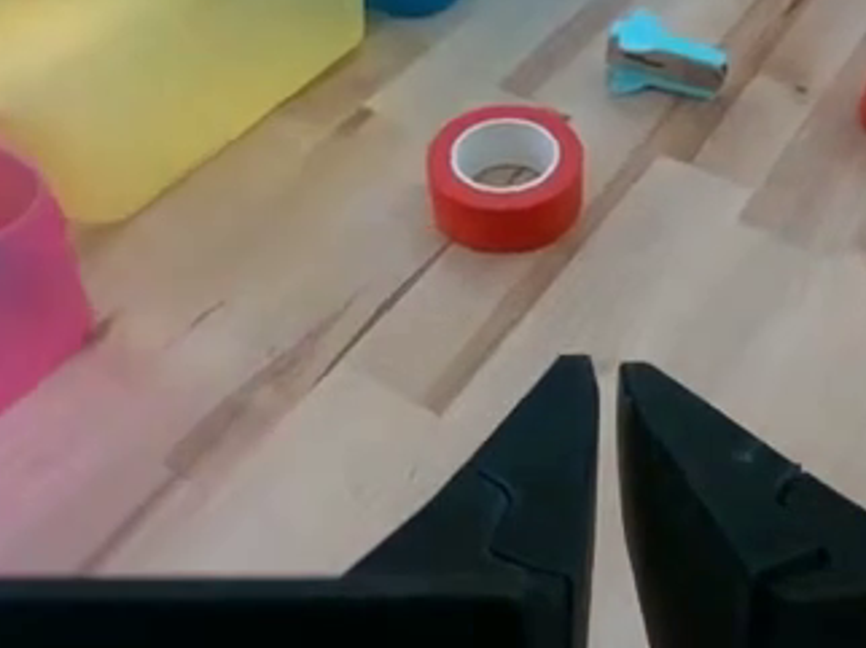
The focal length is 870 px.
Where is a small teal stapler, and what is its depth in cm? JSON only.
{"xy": [668, 63], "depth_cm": 39.4}
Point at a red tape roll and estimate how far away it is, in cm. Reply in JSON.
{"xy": [512, 219], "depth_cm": 32.8}
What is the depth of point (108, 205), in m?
0.347
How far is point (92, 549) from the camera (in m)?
0.264
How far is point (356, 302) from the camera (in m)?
0.327
